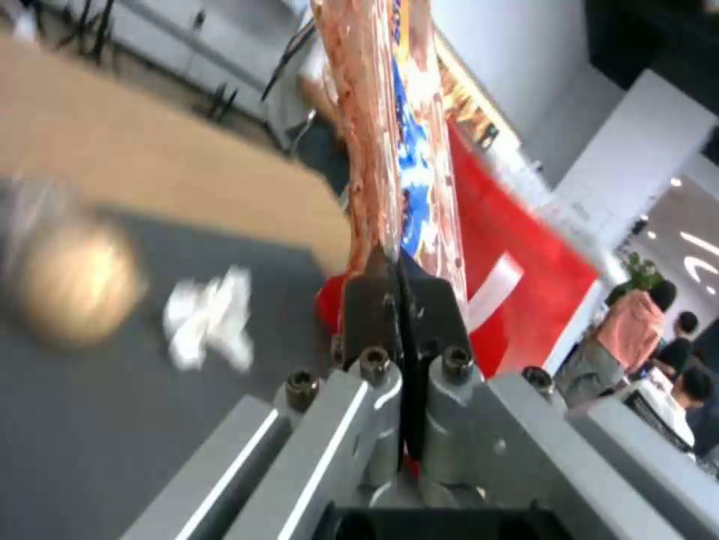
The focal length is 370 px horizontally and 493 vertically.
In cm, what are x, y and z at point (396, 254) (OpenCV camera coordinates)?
(1.4, -0.5, 13.9)

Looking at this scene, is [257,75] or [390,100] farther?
[257,75]

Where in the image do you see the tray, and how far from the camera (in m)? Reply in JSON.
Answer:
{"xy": [390, 113], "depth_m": 0.137}

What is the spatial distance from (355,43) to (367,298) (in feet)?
0.231

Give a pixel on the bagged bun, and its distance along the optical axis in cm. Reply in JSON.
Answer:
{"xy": [76, 285], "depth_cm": 26.7}

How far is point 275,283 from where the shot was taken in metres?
0.507

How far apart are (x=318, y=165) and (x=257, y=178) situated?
4.500 feet

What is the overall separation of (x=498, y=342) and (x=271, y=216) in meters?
0.418

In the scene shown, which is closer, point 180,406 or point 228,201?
point 180,406

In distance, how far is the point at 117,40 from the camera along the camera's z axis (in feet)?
8.097

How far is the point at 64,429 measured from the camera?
24.4cm

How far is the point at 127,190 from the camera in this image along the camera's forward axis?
434 millimetres

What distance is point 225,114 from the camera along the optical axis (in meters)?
3.049

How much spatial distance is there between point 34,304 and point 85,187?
0.178 m

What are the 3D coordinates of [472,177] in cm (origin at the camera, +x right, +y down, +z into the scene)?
(10.6, -6.7, 34.3)

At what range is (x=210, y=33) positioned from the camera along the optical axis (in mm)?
2792

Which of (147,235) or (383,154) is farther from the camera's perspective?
(147,235)

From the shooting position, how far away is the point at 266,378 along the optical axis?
0.385 m

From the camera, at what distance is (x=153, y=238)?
41.0 centimetres
